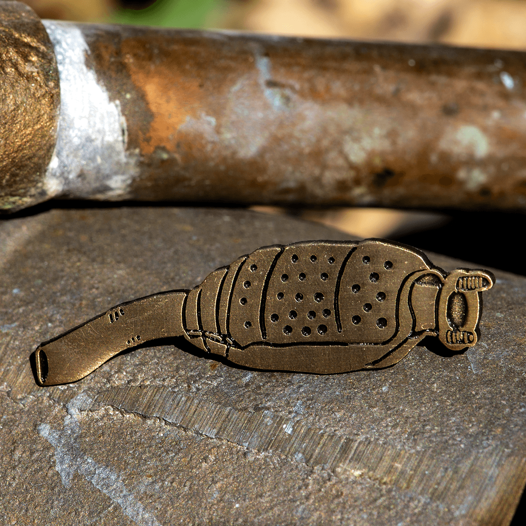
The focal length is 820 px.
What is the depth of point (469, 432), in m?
0.081
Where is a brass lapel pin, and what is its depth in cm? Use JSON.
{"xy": [291, 312], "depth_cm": 8.8}
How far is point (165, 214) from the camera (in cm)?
11.5
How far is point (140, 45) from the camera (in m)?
0.106
